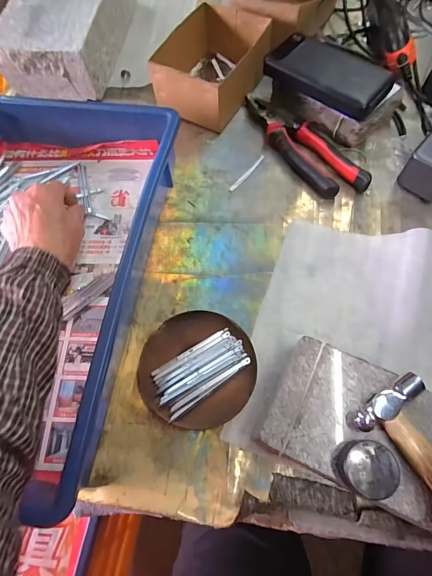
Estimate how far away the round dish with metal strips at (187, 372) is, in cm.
35.1
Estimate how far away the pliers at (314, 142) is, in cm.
46.0
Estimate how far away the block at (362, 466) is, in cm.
25.3
